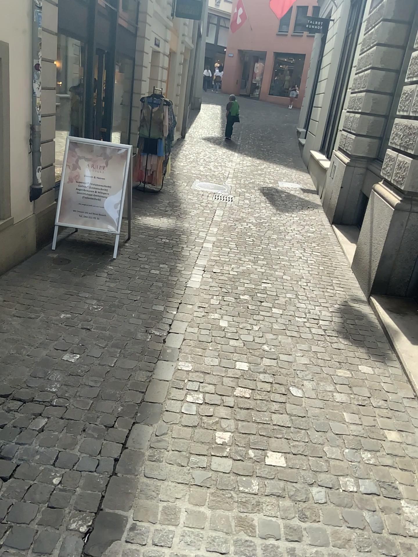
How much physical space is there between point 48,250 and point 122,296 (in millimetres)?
1250

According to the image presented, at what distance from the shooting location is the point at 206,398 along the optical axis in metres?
2.67

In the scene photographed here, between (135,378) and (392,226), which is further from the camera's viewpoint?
(392,226)

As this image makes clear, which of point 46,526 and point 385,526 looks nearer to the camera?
point 46,526

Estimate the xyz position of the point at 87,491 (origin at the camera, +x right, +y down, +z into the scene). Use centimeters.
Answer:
(-50, 91, 192)

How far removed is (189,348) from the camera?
10.5 feet

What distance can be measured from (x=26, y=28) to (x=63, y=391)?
2.83 m

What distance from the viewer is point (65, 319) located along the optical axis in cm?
329

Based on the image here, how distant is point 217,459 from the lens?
7.24 ft

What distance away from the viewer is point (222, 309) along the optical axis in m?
3.88

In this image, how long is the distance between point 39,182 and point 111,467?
304cm

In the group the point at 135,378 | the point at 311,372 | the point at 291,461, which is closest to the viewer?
the point at 291,461

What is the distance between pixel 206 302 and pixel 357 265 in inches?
67.7

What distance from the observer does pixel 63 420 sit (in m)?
2.30

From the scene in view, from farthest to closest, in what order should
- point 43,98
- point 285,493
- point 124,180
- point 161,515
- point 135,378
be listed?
1. point 124,180
2. point 43,98
3. point 135,378
4. point 285,493
5. point 161,515

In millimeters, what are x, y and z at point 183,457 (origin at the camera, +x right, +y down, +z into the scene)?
(-120, 874, 2189)

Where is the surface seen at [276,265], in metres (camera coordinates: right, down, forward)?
(0.73, -0.07, 4.97)

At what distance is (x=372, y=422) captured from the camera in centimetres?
261

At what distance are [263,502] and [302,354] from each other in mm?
1426

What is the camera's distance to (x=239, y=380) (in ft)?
9.44

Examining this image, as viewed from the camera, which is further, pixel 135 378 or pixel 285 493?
pixel 135 378

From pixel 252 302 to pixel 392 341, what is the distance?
117 cm

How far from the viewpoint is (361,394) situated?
2.88m
